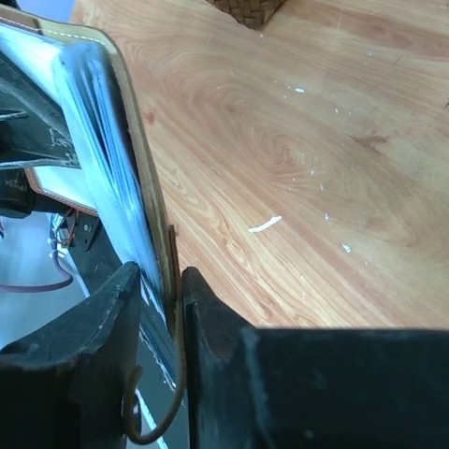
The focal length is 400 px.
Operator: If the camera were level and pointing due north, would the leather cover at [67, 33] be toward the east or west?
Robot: west
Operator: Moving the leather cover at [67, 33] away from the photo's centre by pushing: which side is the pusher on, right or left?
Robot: right
